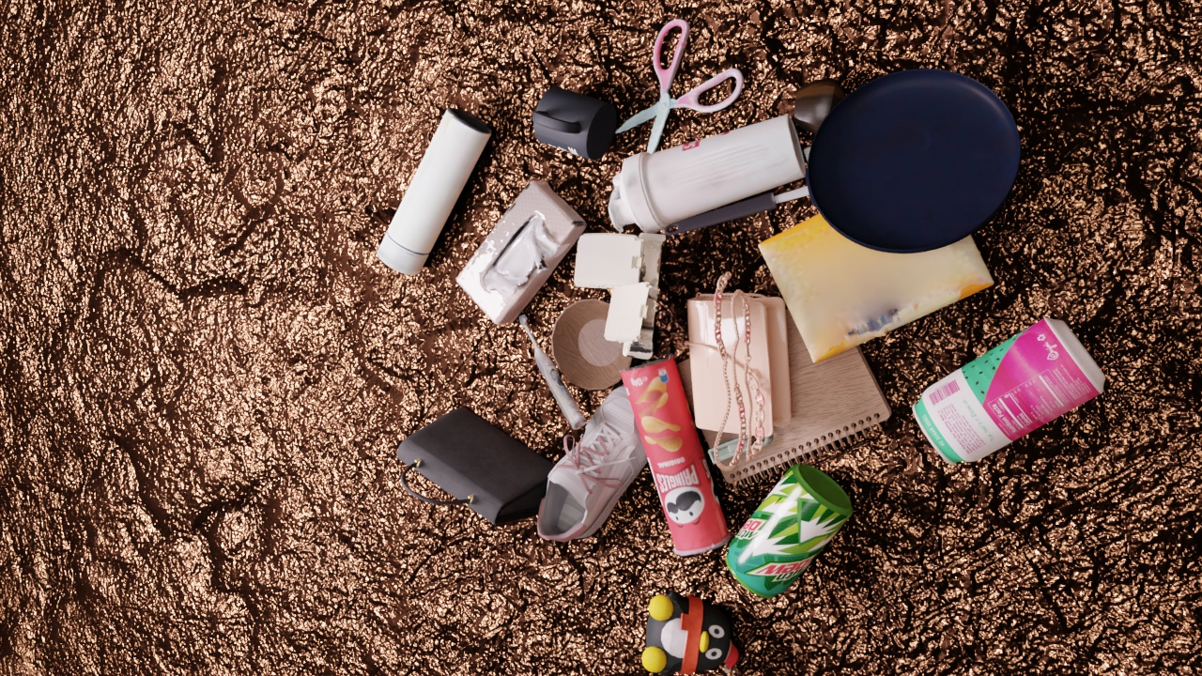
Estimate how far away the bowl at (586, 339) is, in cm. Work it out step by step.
Opposite edges: (591, 299), (591, 390)
Physical size across the line of sight ≈ 11.7 cm
Size in the image = 390 - 299 = 91 px
Focal length ≈ 860 px
Distance from the camera = focal length * physical size / size in the image = 860 * 11.7 / 91 = 110.6 cm
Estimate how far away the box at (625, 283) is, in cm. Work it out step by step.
Opposite edges: (625, 234), (625, 356)
Physical size across the line of sight ≈ 13.8 cm
Size in the image = 356 - 234 = 122 px
Distance from the camera = focal length * physical size / size in the image = 860 * 13.8 / 122 = 97.3 cm
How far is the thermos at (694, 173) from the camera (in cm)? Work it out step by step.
Opposite edges: (608, 205), (802, 154)
Physical size across the line of sight ≈ 23.1 cm
Size in the image = sqrt((802 - 608)^2 + (205 - 154)^2) = 201 px
Distance from the camera = focal length * physical size / size in the image = 860 * 23.1 / 201 = 98.8 cm
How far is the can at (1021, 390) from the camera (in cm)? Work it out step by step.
Opposite edges: (929, 441), (1085, 350)
Physical size across the line of sight ≈ 18.3 cm
Size in the image = sqrt((1085 - 929)^2 + (441 - 350)^2) = 181 px
Distance from the camera = focal length * physical size / size in the image = 860 * 18.3 / 181 = 87.0 cm
